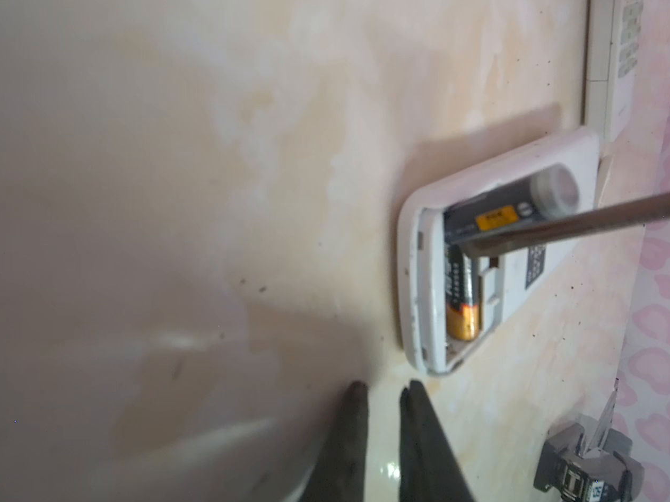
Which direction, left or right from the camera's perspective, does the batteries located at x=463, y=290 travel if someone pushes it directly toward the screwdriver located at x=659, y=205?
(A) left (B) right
(B)

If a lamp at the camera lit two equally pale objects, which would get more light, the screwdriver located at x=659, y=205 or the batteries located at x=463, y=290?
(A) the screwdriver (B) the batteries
(A)

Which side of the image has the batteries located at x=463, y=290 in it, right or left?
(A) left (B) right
(B)

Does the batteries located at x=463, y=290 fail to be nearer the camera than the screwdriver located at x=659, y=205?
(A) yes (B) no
(A)

